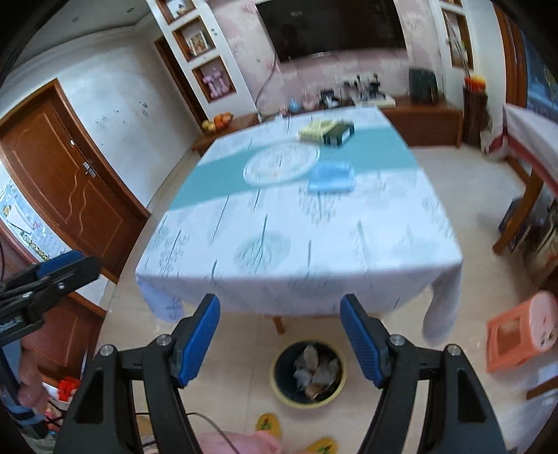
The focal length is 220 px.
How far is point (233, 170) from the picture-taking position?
0.569 m

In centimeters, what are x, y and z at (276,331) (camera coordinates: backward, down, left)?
(-91.9, 41.6, 1.8)

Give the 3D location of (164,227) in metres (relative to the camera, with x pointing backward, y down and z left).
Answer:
(-0.512, -0.034, 0.311)

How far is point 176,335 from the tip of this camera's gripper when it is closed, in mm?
69

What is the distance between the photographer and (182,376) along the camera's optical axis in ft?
0.197

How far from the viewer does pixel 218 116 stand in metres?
1.457

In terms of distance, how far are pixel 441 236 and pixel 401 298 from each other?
12.0 centimetres

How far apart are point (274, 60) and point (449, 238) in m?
1.842

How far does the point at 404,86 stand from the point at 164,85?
10.285ft

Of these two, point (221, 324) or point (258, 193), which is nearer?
point (258, 193)

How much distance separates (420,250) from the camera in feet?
0.839

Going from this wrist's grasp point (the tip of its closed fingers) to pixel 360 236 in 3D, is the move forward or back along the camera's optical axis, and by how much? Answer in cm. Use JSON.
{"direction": "forward", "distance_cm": 17.7}

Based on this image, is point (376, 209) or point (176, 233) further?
point (176, 233)

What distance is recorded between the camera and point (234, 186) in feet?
1.678

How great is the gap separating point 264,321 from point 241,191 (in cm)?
69.5

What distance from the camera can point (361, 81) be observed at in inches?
53.52

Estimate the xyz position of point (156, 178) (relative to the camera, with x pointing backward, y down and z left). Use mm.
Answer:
(-2289, -783, 1565)

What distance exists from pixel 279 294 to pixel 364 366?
273 millimetres

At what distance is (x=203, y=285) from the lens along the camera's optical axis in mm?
374

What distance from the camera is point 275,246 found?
1.143 feet

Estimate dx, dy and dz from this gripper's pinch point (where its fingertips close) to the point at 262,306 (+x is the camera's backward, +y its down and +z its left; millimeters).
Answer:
(-274, 92, 35)

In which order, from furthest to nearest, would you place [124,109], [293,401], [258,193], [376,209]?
[124,109] > [293,401] > [258,193] > [376,209]

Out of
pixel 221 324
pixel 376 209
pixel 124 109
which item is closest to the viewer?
pixel 376 209

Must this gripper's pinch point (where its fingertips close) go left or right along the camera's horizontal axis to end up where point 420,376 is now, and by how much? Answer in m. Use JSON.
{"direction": "right", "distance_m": 0.056}

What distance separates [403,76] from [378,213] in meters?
1.893

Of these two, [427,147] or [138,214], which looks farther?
[138,214]

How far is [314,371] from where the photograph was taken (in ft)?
2.144
